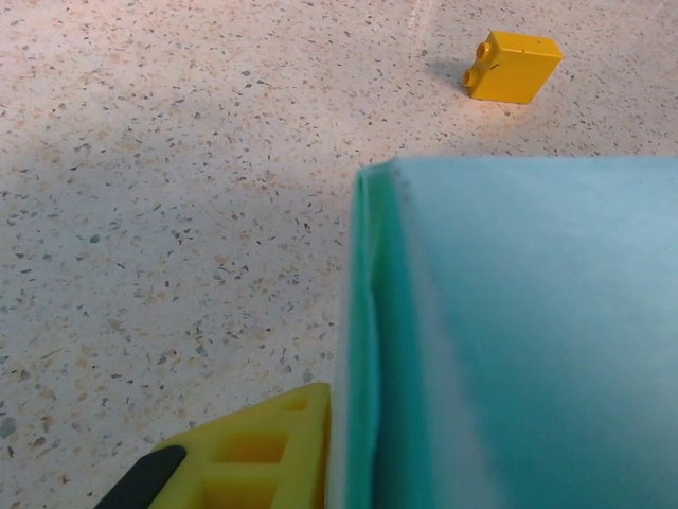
Q: Quick sanity check: is the small yellow block at [513, 66] closer than 0.14m to the end effector tips?
A: no
